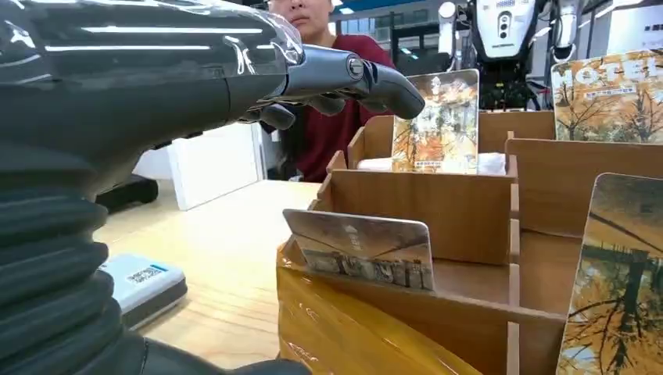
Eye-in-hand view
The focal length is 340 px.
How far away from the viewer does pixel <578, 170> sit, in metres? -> 0.162m.
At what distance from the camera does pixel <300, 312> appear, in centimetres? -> 13.7cm.
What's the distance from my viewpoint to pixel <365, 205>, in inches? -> 7.4in.
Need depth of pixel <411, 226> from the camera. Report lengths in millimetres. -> 100mm.
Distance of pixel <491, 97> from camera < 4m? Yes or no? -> Yes.
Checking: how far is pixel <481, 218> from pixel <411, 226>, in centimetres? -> 8.2cm.
